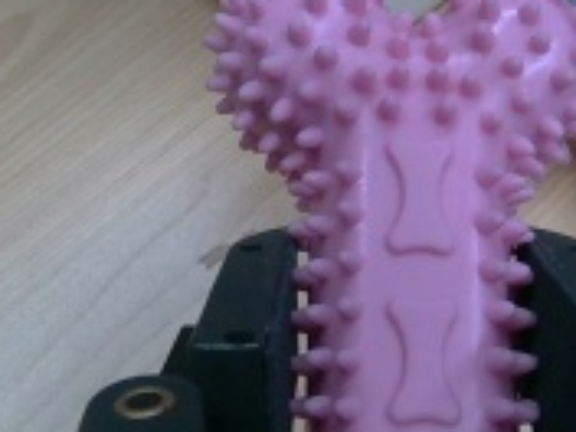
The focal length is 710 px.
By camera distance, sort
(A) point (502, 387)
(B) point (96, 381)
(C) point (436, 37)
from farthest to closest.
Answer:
(B) point (96, 381), (C) point (436, 37), (A) point (502, 387)

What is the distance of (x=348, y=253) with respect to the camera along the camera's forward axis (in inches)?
3.55

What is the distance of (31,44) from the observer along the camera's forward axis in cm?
25.4

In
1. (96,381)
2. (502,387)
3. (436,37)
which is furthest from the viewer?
(96,381)

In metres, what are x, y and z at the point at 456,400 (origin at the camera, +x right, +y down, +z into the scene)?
(0.020, 0.022, 0.081)

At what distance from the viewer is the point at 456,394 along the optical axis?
3.21 inches

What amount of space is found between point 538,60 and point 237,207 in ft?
0.440

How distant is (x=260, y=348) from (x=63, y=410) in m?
0.150

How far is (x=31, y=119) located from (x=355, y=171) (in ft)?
0.578

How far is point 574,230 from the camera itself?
229 millimetres

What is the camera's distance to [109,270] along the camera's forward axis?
22.2 centimetres

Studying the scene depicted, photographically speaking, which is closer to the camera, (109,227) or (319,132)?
(319,132)

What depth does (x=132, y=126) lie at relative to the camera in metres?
0.242

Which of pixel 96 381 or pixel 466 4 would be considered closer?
pixel 466 4

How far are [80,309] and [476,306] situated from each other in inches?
6.14

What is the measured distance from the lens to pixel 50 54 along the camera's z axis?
0.253 meters

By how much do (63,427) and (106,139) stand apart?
0.093m

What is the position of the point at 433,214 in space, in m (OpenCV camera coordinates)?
(0.019, 0.000, 0.092)

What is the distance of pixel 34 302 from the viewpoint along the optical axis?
0.712ft

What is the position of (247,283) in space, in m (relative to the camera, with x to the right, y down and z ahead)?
(-0.005, 0.008, 0.087)

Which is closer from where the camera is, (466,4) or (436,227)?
(436,227)

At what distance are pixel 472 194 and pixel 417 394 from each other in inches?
1.13

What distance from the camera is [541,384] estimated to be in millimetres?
86
